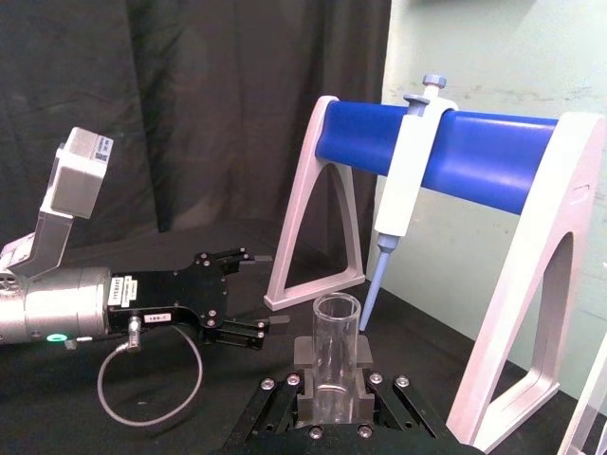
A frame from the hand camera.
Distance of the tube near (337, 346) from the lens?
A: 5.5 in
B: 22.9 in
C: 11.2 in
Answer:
A: 5.5 in
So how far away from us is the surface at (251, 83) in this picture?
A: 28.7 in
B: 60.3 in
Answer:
A: 28.7 in
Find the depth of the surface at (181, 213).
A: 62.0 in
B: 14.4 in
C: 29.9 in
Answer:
C: 29.9 in
